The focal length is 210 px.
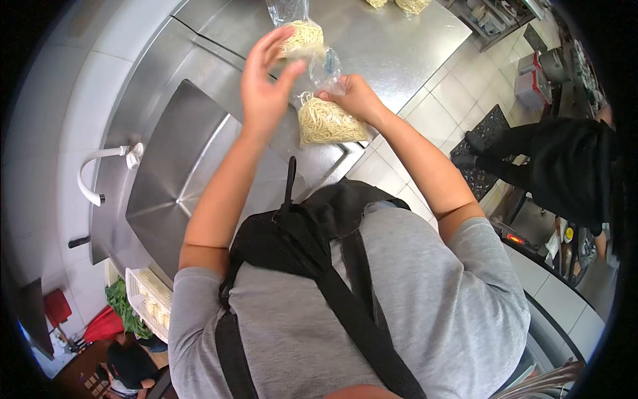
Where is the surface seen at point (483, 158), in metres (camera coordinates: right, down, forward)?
(1.211, -0.348, 1.041)

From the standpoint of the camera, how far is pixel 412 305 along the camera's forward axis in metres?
0.15

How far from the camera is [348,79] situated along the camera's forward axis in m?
0.28

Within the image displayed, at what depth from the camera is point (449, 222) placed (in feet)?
0.90

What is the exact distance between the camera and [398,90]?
0.36 metres

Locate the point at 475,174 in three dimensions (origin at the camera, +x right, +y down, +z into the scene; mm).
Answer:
(1146, -237, 1097)

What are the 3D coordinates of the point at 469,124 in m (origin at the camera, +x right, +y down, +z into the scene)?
(1.079, -0.572, 1.018)

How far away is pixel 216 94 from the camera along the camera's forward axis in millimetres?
429

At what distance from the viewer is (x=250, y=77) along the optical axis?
0.647 ft

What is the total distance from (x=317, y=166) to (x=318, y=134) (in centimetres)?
9.2

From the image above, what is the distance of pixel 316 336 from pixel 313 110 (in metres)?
0.33

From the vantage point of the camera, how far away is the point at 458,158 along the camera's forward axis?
1091 mm

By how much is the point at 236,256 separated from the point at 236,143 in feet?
0.48

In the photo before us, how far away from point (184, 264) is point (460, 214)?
0.43 metres

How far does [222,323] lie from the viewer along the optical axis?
166 millimetres

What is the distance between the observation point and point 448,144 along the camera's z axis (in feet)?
3.58

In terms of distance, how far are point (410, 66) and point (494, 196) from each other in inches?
54.07

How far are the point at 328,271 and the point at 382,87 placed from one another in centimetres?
38.2
